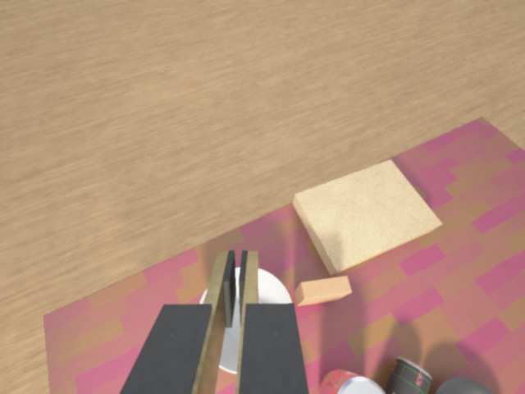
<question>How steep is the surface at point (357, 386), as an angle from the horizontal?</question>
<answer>1°</answer>
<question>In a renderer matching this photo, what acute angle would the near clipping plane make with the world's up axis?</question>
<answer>61°</answer>
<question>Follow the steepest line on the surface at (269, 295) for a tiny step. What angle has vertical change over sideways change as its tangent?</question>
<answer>59°</answer>
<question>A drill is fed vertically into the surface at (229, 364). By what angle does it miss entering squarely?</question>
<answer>75°</answer>
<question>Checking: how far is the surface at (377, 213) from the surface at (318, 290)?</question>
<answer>9 inches</answer>
